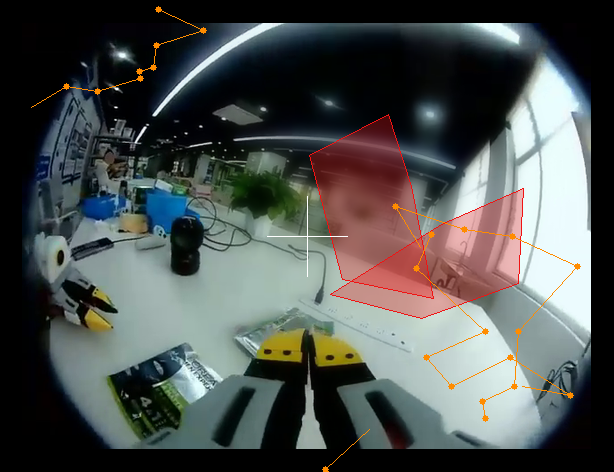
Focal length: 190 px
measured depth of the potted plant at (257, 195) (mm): 767
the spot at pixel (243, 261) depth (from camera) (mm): 561
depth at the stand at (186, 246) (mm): 358
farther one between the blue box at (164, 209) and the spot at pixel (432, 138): spot at pixel (432, 138)
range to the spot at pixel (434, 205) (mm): 5085
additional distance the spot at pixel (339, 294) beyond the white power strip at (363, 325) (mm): 131
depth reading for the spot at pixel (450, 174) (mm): 3628
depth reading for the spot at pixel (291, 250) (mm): 815
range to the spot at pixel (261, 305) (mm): 372
